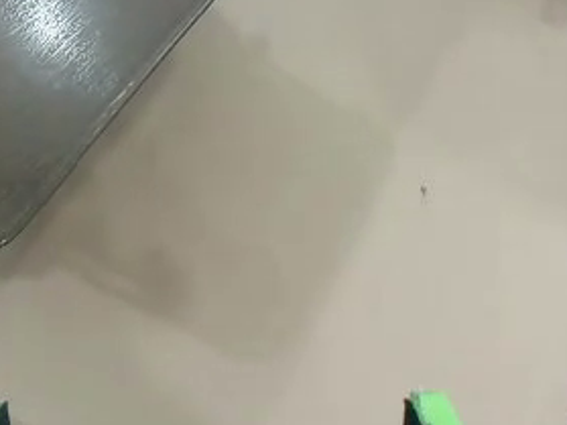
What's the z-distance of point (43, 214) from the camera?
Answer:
58.0 cm.
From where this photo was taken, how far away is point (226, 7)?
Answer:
67.0 cm.
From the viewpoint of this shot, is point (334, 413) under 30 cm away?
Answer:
No.
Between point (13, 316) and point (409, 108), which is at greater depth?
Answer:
Point (409, 108).
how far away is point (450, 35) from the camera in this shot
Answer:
66.8 cm.
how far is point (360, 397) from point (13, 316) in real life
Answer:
27.4 cm.
